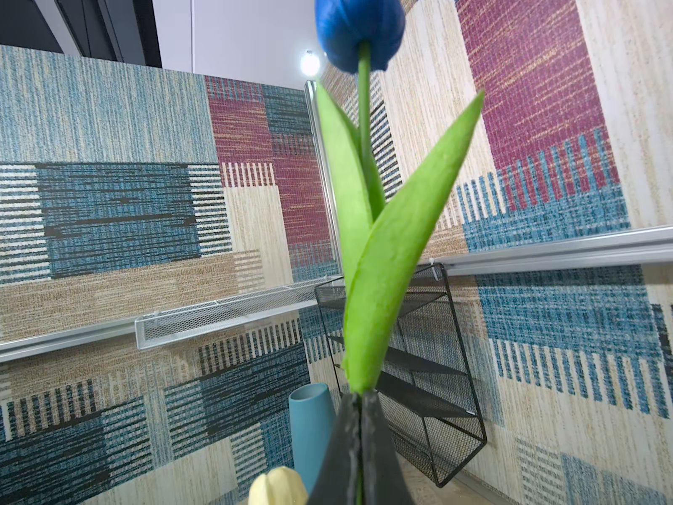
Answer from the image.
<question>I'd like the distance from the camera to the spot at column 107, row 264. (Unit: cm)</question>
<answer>63.2</answer>
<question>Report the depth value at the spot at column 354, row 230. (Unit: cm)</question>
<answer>9.8</answer>
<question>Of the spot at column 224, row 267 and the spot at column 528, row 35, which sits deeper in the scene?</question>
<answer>spot at column 224, row 267</answer>
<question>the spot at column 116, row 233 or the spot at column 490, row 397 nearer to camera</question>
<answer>spot at column 490, row 397</answer>
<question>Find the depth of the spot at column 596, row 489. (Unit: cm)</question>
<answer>35.4</answer>
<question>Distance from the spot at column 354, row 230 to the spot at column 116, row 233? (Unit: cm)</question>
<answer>72.0</answer>
